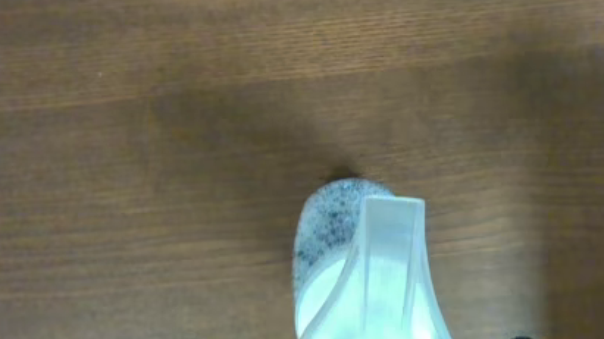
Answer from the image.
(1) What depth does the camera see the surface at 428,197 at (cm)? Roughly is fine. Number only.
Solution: 26
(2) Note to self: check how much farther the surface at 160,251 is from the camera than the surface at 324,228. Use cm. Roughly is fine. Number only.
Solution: 11
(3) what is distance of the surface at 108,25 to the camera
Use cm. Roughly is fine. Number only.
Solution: 28
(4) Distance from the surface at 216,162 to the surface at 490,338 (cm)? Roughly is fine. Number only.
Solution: 18
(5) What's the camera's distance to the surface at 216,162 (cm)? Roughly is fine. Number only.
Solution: 27
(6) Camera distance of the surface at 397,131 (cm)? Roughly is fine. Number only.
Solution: 26
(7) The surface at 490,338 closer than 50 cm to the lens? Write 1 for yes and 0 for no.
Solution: 1
